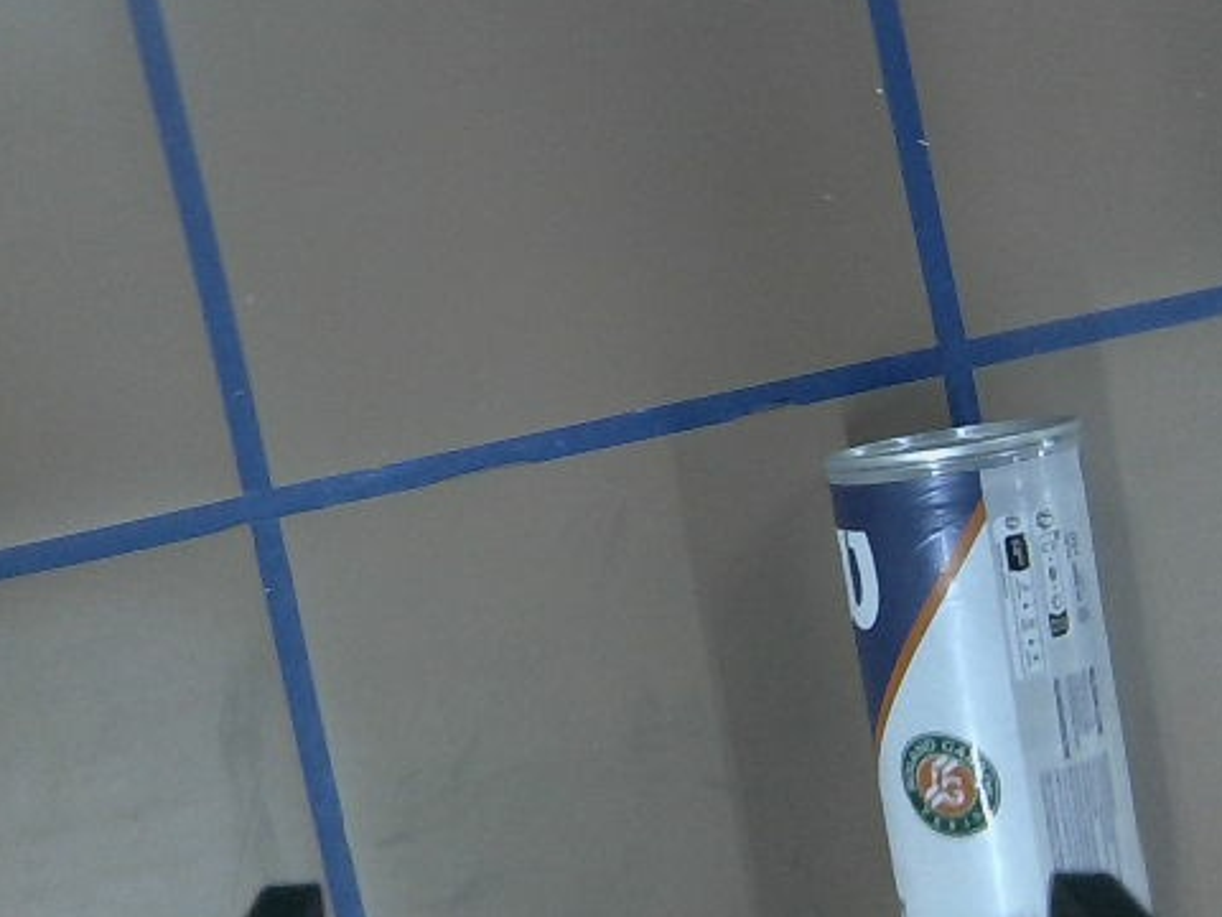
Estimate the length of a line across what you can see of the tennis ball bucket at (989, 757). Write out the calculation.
Actual size ≈ 7.0 cm
Edge pixels: (880, 778), (1124, 739)
Apparent size = √((1124 − 880)² + (778 − 739)²) = 247 px
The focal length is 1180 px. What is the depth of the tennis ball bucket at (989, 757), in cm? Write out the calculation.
Distance = focal length × actual size ÷ apparent size = 1180 × 7.0 ÷ 247 = 33.4 cm
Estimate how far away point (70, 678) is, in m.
0.392
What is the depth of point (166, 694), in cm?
39.4
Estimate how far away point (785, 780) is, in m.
0.401
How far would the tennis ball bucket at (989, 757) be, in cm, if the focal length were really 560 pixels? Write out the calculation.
Distance = focal length × actual size ÷ apparent size = 560 × 7.0 ÷ 247 = 15.9 cm
